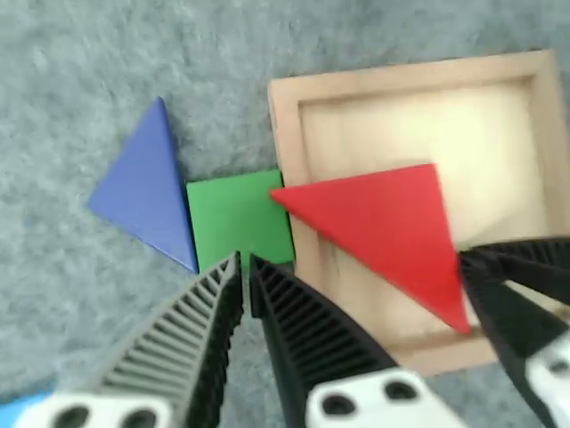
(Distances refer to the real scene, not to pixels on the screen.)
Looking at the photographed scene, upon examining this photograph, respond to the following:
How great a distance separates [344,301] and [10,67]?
0.159 metres

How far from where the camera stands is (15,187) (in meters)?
0.153

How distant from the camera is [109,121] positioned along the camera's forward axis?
0.517ft

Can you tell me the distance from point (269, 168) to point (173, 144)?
1.51 inches

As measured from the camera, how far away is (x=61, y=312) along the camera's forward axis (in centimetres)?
15.2

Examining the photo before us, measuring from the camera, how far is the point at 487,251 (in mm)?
154

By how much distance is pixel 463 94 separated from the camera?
0.171 metres

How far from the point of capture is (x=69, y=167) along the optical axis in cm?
15.5

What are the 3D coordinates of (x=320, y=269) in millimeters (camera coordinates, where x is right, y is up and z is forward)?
(13, -20, 153)

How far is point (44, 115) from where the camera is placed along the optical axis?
0.510 feet

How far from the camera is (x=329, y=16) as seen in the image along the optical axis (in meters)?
0.170

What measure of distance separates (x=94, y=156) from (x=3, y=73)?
47mm

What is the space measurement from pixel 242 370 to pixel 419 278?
0.254ft

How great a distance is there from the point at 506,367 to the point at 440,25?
0.457 feet

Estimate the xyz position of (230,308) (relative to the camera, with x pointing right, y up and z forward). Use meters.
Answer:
(-0.015, -0.025, 0.111)

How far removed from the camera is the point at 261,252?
15.1 cm

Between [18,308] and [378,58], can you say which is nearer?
[18,308]

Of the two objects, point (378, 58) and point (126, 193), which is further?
point (378, 58)

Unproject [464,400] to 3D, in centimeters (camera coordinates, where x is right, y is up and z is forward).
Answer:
(7.4, -7.6, 16.7)

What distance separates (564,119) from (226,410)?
0.182 m
